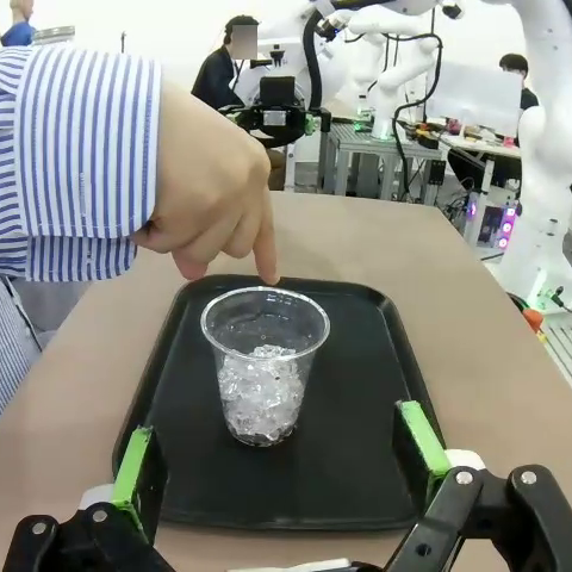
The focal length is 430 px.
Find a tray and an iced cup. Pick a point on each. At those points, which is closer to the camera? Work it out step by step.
Tray: at (333, 477), depth ≈ 31.9 cm
Iced cup: at (263, 333), depth ≈ 35.4 cm
Comparison: 31.9 < 35.4
Closer to the camera: tray
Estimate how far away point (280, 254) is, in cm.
64.0
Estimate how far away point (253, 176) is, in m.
0.23
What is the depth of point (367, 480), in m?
0.32
